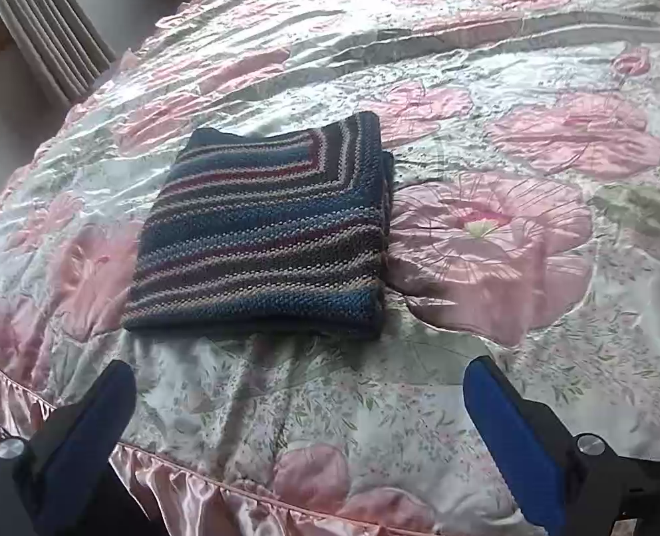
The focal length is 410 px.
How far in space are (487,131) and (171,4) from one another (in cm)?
209.5

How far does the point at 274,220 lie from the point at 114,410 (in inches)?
11.28

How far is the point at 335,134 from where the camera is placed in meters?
0.449

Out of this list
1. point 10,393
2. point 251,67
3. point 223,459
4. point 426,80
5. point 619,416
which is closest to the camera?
point 619,416

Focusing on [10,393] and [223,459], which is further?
[10,393]

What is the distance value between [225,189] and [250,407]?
219 millimetres

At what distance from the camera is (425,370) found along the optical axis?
30.5cm

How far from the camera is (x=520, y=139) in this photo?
1.397 feet

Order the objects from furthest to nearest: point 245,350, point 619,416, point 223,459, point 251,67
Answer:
point 251,67 > point 245,350 > point 223,459 > point 619,416

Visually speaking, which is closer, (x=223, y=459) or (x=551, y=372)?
(x=551, y=372)

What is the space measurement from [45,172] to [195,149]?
47.1cm

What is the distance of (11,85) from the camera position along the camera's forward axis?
104.7 cm

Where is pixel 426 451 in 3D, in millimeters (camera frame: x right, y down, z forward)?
(72, 133, 272)

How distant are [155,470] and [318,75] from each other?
634 mm

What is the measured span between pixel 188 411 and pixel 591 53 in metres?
0.718

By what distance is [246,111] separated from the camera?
2.108 feet

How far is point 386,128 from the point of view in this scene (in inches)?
20.52

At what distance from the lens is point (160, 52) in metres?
0.955

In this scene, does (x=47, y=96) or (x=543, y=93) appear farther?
(x=47, y=96)

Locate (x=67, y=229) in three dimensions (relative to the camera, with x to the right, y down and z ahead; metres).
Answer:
(-0.405, -0.056, 0.540)

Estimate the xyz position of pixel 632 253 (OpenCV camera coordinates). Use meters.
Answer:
(0.268, -0.008, 0.289)

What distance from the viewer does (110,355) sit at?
0.388 m

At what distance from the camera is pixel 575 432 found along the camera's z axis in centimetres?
23.8
